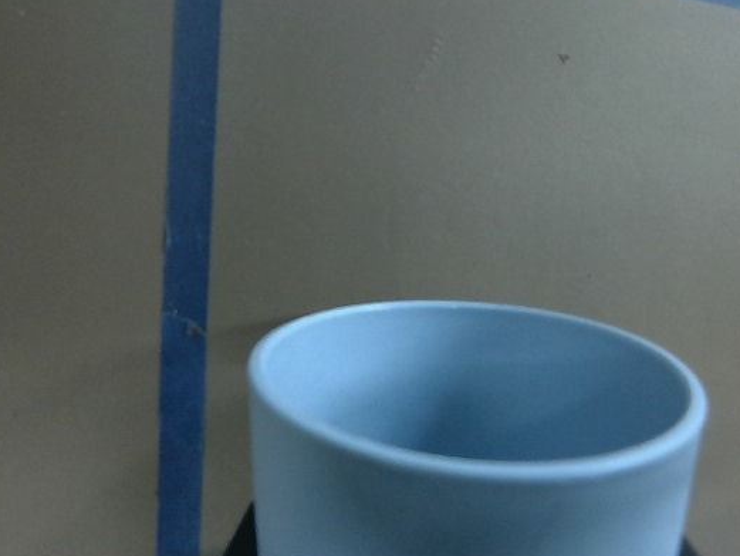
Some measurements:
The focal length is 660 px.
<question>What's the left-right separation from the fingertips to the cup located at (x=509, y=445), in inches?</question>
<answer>right: 0.7 in</answer>
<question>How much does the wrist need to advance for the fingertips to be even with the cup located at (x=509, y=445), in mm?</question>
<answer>~9 mm</answer>
